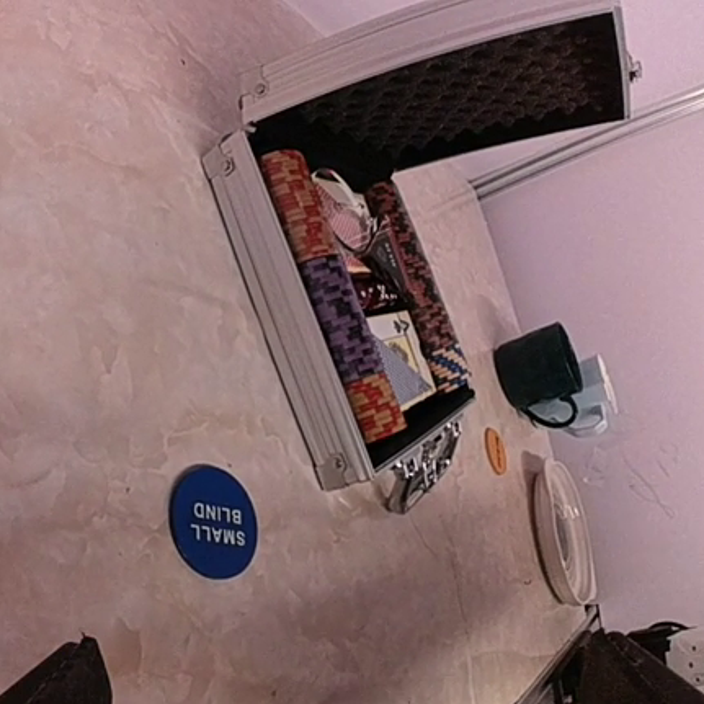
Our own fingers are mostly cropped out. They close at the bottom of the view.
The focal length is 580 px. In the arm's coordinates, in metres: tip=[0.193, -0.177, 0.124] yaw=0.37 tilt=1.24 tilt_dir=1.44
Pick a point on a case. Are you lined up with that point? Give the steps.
Case: pixel (443, 79)
Going straight down, the gripper lands at: (37, 664)
Offset right in the image ~ 0.095 m
Offset up in the image ~ 0.313 m
Image right, in the arm's axes = (cos(yaw), sin(yaw)) = (cos(0.37), sin(0.37)) = (0.932, 0.362)
Image up, in the arm's axes = (-sin(yaw), cos(yaw)) = (-0.362, 0.932)
Move = offset right * image right + offset up * image up = 0.095 * (0.932, 0.362) + 0.313 * (-0.362, 0.932) = (-0.025, 0.326) m
Goal = tip + move = (0.193, -0.177) + (-0.025, 0.326) = (0.168, 0.149) m
Length of the move = sqrt((-0.025)**2 + 0.326**2) = 0.327 m
Lined up (within 0.02 m)? 0.327 >= 0.02, so no
